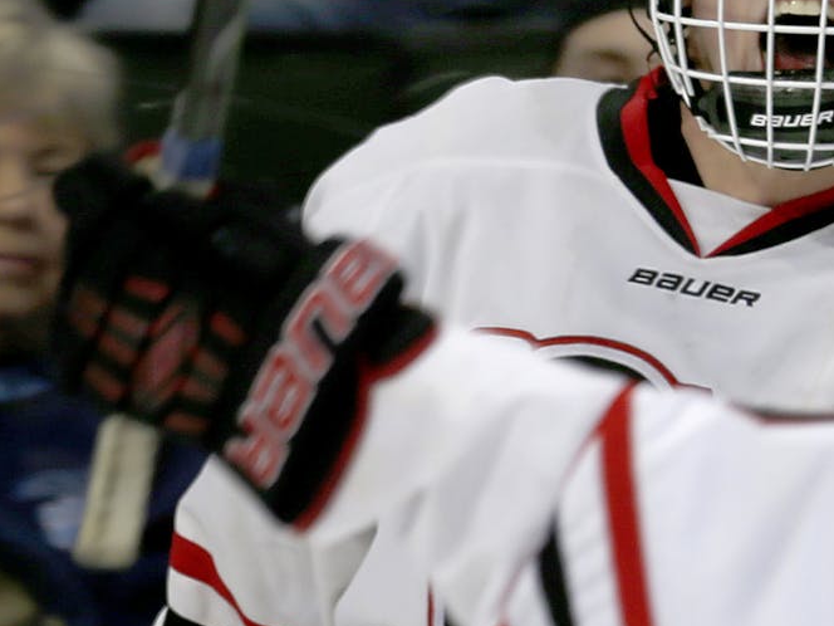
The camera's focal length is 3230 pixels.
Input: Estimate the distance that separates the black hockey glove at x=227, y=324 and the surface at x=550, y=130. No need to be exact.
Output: 0.7m.
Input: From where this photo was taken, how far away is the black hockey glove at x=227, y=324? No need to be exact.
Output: 1.9m.
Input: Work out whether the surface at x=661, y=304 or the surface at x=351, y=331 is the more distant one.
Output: The surface at x=661, y=304.
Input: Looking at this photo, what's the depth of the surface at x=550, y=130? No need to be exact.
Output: 2.6m.
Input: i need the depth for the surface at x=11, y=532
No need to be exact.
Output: 3.0m.
